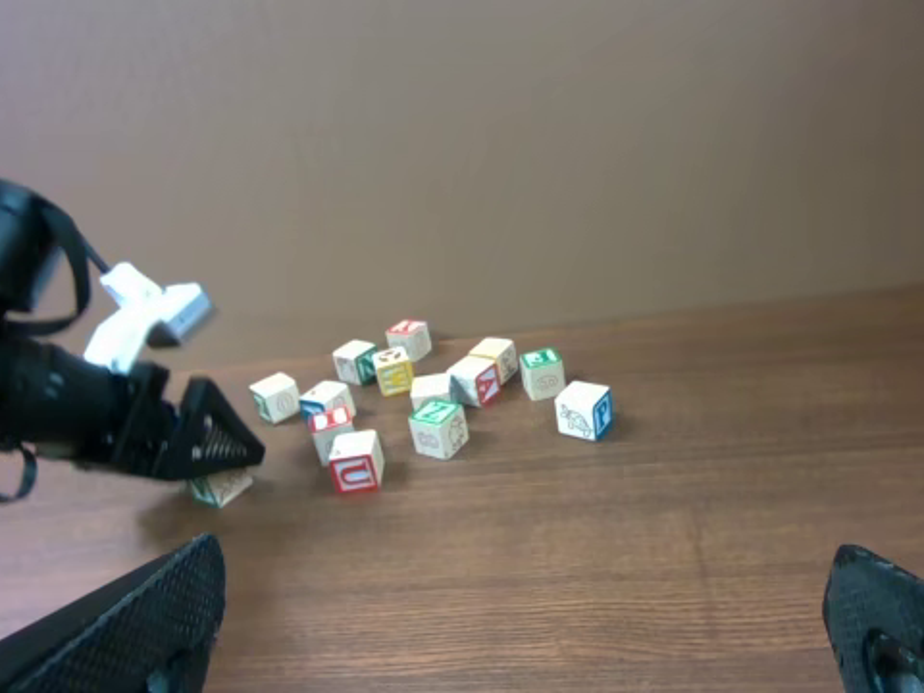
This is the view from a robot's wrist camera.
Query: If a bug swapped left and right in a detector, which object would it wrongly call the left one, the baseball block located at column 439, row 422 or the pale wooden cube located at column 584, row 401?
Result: The pale wooden cube
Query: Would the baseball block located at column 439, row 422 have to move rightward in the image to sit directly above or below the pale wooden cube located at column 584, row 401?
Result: Yes
